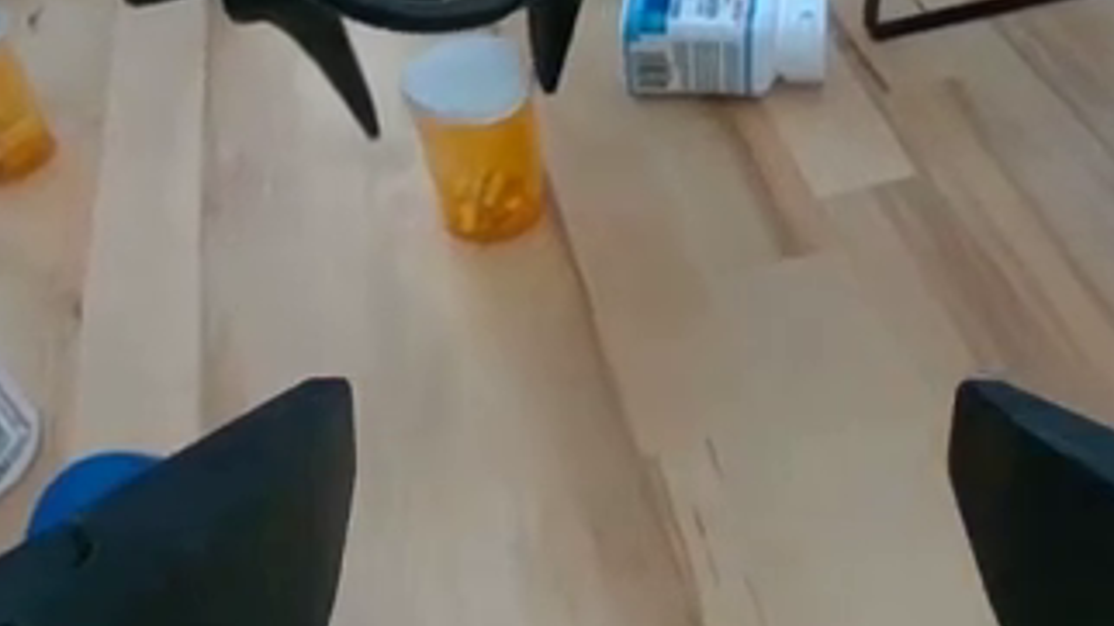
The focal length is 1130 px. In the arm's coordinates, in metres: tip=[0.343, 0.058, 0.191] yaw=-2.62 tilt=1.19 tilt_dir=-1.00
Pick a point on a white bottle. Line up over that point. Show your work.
White bottle: at (724, 36)
Going straight down, the gripper lands: below the picture
Gap right in the picture ≈ 0.034 m
Gap up in the picture ≈ 0.312 m
Picture right, in the arm's axes = (cos(yaw), sin(yaw)) = (cos(-2.62), sin(-2.62)) = (-0.867, -0.498)
Picture up, in the arm's axes = (-sin(yaw), cos(yaw)) = (0.498, -0.867)
Move = gap right × picture right + gap up × picture up = 0.034 × (-0.867, -0.498) + 0.312 × (0.498, -0.867) = (0.126, -0.287) m
Goal = tip + move = (0.343, 0.058) + (0.126, -0.287) = (0.469, -0.229) m
Length of the move = √(0.126² + (-0.287)²) = 0.313 m
Already lined up (within 0.02 m)? 0.313 ≥ 0.02, so no
